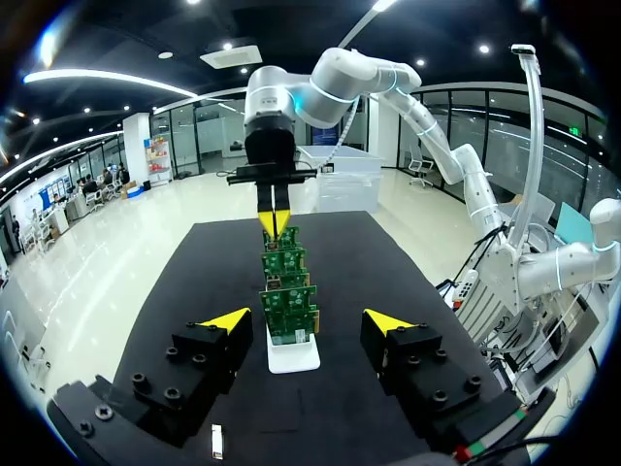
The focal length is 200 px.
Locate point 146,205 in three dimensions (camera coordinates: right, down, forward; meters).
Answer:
(-3.531, -0.657, 3.236)

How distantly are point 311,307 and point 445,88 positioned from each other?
496.6 cm

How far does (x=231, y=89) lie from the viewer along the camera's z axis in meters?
4.104

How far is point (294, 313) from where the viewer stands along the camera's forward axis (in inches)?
9.43

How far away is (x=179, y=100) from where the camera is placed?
3862mm

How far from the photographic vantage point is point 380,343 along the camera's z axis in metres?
0.077

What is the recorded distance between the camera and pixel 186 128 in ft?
13.837

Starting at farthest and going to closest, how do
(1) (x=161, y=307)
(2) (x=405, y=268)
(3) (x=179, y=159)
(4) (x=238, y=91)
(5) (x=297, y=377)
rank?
(3) (x=179, y=159)
(4) (x=238, y=91)
(2) (x=405, y=268)
(1) (x=161, y=307)
(5) (x=297, y=377)

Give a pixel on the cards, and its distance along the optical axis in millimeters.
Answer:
(287,306), 232 millimeters

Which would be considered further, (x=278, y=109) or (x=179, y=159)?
(x=179, y=159)

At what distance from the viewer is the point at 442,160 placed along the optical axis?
0.607 meters

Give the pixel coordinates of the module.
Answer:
(218, 443)

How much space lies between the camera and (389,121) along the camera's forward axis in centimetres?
452.8

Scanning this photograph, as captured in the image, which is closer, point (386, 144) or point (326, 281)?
point (326, 281)

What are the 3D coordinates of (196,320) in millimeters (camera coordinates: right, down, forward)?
(-229, 167, 332)

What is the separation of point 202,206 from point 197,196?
27.33 inches

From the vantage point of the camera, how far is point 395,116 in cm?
450.8

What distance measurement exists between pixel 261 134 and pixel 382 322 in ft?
0.826

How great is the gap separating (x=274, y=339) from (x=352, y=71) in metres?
0.448
